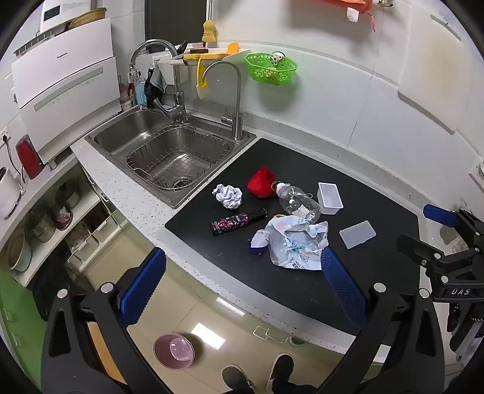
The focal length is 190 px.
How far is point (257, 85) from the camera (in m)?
0.570
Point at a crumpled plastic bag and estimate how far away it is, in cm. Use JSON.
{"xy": [295, 244], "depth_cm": 32.2}
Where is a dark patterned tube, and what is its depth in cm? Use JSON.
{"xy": [239, 221], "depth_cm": 37.5}
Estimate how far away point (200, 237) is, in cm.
36.9
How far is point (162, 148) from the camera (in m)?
0.696
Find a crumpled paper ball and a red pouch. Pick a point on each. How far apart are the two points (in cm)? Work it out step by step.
Crumpled paper ball: pixel (228, 195), depth ~ 39.9 cm
Red pouch: pixel (262, 182), depth ~ 41.8 cm
Gap across the image ~ 8.0 cm
Depth gap = 41.8 - 39.9 = 1.9 cm
Straight-line distance = sqrt(gap across the image**2 + depth gap**2) = sqrt(8.0**2 + 1.9**2) = 8.2 cm
